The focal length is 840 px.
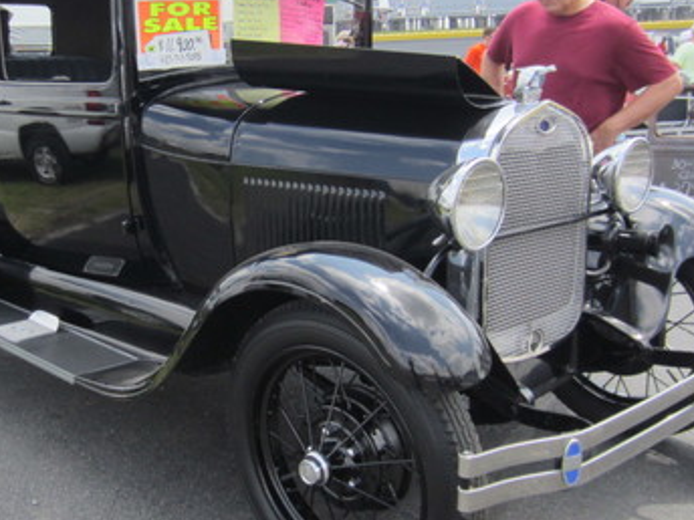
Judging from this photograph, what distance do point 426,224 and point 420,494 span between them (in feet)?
2.50

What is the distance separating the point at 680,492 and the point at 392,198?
1394mm

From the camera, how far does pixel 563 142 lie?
270cm

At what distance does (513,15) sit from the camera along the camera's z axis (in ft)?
12.4

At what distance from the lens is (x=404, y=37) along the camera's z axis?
119ft

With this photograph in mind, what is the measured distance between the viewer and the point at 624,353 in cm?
296

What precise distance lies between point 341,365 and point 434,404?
0.31 metres

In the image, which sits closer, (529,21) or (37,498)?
(37,498)

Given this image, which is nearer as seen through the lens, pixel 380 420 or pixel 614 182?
pixel 380 420

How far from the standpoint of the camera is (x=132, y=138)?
3009 mm

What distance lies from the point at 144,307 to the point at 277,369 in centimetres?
95

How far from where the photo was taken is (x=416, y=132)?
2560mm

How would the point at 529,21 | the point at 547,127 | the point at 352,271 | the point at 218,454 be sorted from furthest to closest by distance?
the point at 529,21 → the point at 218,454 → the point at 547,127 → the point at 352,271

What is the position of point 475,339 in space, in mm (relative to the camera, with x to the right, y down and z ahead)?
(311, 194, 2146)

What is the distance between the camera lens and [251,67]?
2673mm

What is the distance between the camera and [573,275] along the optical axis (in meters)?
2.85

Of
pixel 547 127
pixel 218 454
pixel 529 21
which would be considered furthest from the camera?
pixel 529 21

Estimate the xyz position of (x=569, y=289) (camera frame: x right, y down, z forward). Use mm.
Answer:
(713, 91, 2844)

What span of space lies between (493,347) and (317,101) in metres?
0.98

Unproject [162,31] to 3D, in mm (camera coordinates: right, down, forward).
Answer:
(-678, -844, 3021)

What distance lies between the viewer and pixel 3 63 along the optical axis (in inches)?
134

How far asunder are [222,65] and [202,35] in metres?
0.14

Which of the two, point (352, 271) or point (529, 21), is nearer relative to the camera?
point (352, 271)
